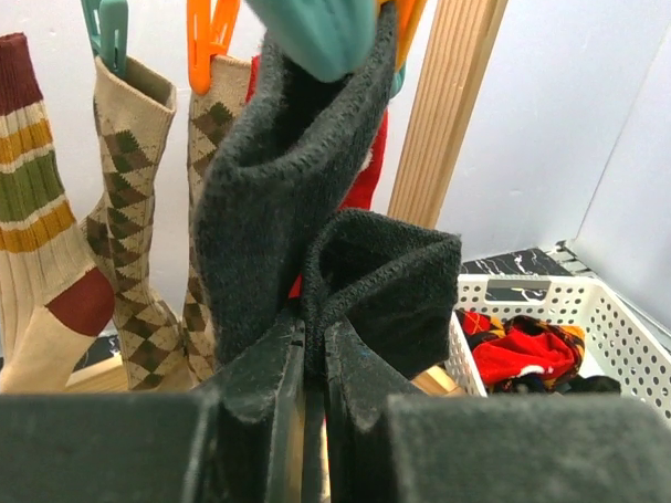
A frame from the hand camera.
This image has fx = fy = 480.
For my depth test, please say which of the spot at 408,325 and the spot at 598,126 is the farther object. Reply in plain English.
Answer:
The spot at 598,126 is further away.
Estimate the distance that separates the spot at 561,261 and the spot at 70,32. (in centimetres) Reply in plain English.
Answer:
~75.6 cm
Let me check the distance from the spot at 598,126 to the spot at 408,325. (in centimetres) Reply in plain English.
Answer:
roughly 70.7 cm
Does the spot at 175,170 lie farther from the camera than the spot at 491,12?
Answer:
Yes
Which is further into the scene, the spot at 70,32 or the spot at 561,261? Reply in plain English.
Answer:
The spot at 561,261 is deeper.
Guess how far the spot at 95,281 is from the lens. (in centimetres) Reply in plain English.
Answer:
Looks like 33.9 cm.
